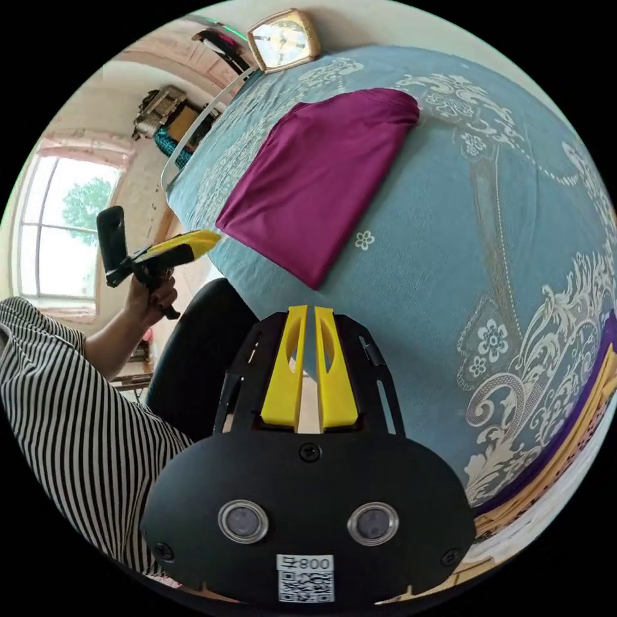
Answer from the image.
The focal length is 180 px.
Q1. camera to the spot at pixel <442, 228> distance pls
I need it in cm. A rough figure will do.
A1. 16 centimeters

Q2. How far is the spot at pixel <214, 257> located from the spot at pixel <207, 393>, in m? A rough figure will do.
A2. 0.29 meters

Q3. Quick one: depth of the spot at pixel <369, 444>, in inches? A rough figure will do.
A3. 2 inches

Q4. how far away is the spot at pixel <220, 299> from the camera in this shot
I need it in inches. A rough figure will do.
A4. 13 inches

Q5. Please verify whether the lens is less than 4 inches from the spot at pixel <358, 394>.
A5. Yes

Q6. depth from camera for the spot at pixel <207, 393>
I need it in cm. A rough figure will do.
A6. 32 centimeters

